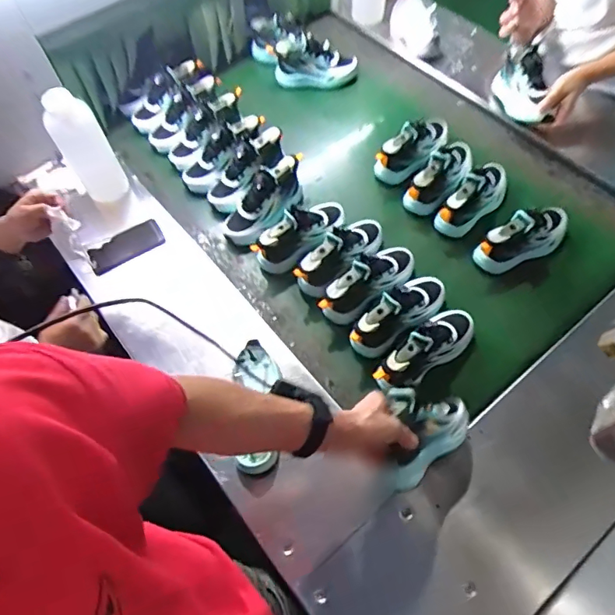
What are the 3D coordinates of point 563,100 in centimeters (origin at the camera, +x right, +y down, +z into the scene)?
(56.7, -46.0, 106.5)

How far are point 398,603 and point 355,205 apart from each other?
3.523 feet

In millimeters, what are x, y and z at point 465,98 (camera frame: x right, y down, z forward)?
(398, -528, 1214)

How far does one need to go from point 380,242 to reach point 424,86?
1.699 feet

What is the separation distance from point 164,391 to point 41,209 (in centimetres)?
58.4

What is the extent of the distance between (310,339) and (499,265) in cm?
41.6

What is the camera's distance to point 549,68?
1.26m

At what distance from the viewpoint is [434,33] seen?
4.139ft

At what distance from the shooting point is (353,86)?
1.30m

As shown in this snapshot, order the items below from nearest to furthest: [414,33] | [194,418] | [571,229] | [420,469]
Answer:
[194,418] → [420,469] → [571,229] → [414,33]

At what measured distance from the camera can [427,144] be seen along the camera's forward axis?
3.574 ft

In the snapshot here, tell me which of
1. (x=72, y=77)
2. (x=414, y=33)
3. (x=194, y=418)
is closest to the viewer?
(x=194, y=418)

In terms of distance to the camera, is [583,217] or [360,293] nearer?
[360,293]

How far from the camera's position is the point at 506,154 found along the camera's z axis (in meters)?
1.14

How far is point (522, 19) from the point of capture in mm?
1226

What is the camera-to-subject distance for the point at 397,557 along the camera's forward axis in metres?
0.73

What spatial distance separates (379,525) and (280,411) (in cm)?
35.0

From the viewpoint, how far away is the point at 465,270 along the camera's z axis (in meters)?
1.01

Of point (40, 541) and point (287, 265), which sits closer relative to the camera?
point (40, 541)

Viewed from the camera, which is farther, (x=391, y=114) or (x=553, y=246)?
(x=391, y=114)

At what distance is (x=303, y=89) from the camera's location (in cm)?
130.5

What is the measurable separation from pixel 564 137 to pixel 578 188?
157 millimetres

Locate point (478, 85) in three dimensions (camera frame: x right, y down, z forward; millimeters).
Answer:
(469, -610, 1319)
